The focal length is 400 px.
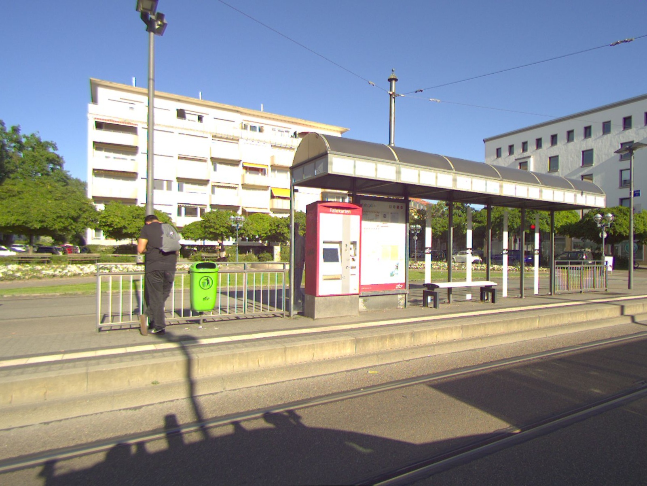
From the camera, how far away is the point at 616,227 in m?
34.3

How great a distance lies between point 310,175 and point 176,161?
46.4 meters

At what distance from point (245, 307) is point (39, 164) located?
69.0 metres

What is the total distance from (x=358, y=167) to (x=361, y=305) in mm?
2849

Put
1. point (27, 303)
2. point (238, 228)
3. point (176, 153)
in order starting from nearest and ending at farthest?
point (27, 303)
point (238, 228)
point (176, 153)

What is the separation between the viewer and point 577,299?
29.8ft

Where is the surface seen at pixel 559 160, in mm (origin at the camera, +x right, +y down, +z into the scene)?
(30411, -10181, 50034)

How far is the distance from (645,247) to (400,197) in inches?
1862

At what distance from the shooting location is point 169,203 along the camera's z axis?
47.7 meters

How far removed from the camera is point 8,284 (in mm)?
12929

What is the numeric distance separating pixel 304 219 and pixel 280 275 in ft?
3.33

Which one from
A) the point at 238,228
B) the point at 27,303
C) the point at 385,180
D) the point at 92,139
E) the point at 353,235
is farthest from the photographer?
the point at 92,139

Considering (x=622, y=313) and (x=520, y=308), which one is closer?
(x=520, y=308)

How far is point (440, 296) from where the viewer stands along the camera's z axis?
32.5 ft

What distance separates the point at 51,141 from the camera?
67.3 m

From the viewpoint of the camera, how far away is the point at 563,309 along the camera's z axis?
760cm

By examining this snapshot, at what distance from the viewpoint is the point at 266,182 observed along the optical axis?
52.3m

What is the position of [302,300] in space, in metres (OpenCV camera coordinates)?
(-0.37, 0.96, 7.01)

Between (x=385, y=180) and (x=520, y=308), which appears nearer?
(x=385, y=180)

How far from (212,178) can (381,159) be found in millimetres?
46410

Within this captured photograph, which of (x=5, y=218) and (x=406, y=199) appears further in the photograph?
(x=5, y=218)

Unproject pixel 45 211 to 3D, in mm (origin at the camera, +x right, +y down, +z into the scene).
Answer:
(-18628, -2013, 27550)

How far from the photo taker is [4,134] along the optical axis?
64.5m
